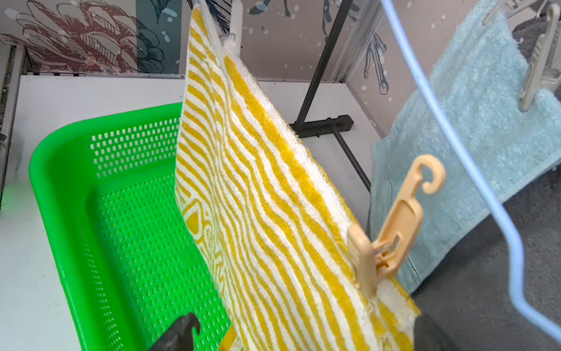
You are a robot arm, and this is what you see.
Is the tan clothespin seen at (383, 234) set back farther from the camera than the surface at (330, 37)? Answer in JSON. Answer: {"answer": false}
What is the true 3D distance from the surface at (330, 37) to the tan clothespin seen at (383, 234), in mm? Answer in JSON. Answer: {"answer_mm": 446}
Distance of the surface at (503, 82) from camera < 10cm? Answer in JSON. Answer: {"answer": false}
